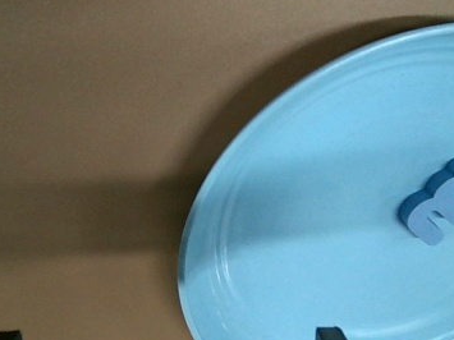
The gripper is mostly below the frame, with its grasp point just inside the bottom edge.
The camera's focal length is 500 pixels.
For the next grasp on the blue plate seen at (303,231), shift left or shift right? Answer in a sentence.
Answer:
The blue plate seen at (303,231) lies to the gripper's right.
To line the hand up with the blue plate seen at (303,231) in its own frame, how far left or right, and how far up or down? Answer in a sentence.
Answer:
Aligning the claw with the blue plate seen at (303,231) in the gripper's own frame takes 5.4 cm to the right and 2.1 cm up.
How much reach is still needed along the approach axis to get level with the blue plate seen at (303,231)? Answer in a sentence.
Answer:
Ignoring sideways offset, the blue plate seen at (303,231) is ahead of the fingertips along the approach axis by 5.0 cm.
